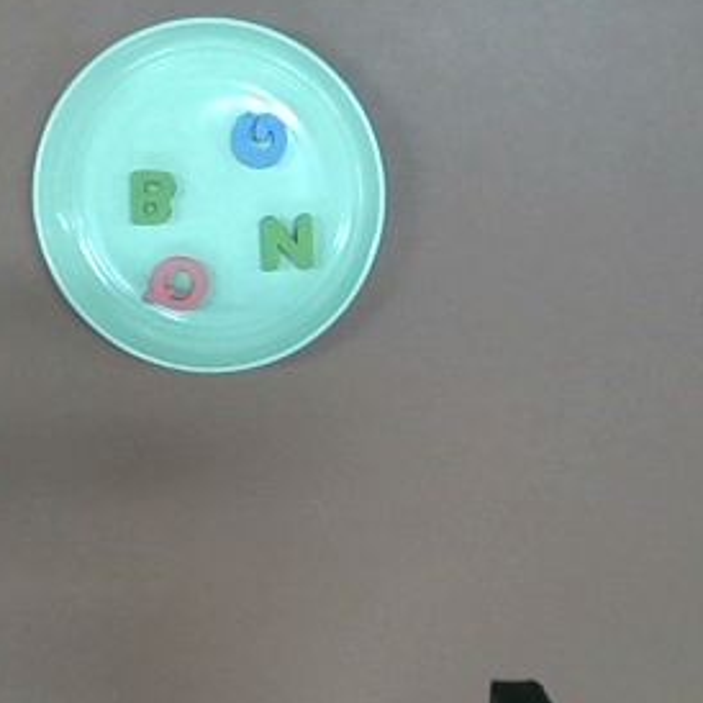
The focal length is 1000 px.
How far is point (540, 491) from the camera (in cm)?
61.1
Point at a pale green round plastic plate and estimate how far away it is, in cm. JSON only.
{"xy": [209, 168], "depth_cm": 57.8}
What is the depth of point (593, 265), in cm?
58.2
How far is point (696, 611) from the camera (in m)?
0.623
